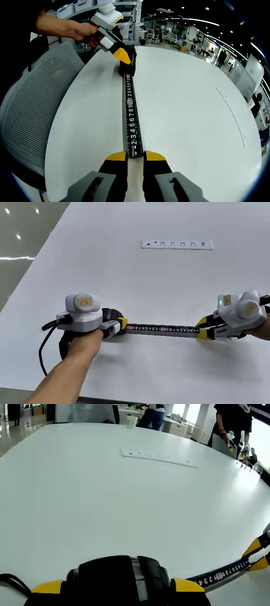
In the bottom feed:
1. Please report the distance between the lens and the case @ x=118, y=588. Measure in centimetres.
About 7.1 cm from the camera.
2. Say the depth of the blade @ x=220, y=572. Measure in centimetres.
I'd say 17.5 cm.
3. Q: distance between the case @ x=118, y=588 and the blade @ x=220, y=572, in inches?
Estimated: 7.3 in.
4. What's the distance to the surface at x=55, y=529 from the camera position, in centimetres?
18.9 cm from the camera.
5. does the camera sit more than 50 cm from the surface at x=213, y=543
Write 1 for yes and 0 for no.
0
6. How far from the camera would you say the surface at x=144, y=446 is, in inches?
22.6 in from the camera.
